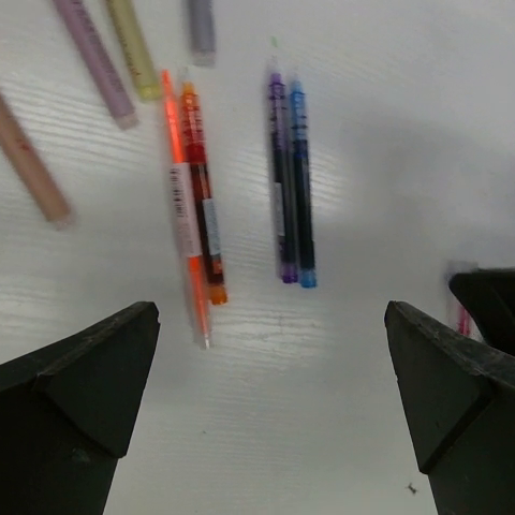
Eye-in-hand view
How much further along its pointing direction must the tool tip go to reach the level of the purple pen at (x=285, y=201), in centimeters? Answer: 9.3 centimeters
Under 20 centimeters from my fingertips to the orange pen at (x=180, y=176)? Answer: yes
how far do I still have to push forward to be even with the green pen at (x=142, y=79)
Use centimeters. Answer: 10.9 centimeters
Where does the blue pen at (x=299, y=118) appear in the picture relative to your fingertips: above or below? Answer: above
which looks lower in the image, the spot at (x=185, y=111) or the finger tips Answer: the finger tips
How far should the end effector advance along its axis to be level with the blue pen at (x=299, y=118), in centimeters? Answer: 12.3 centimeters
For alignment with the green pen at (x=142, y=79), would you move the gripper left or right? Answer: left
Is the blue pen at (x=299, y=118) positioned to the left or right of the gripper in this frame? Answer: right
